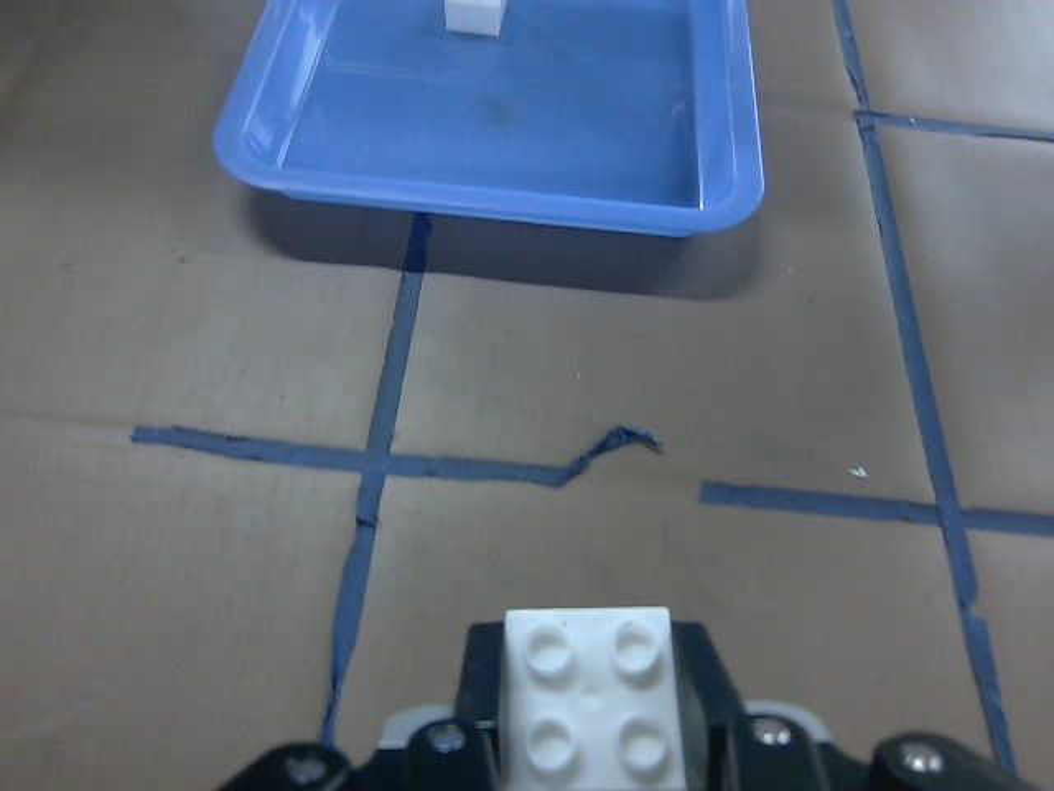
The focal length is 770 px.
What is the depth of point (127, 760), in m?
0.259
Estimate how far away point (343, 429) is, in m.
0.325
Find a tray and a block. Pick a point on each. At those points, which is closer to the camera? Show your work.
Tray: at (605, 114), depth ~ 43.3 cm
Block: at (590, 720), depth ~ 13.7 cm
Comparison: 13.7 < 43.3
Closer: block
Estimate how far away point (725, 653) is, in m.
0.286
